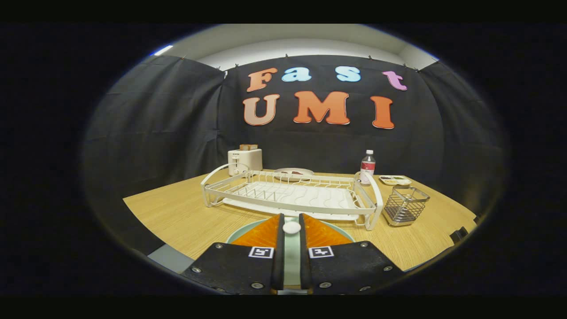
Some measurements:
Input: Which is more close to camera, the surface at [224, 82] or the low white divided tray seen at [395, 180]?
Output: the low white divided tray seen at [395, 180]
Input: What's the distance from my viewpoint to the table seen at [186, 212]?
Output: 29.6 cm
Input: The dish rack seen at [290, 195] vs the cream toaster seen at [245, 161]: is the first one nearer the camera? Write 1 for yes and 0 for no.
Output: 1
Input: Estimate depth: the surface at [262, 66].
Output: 86.9 cm
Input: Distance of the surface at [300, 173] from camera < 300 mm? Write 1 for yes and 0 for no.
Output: 0
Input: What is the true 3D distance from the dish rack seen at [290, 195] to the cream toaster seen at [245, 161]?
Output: 33.1 cm
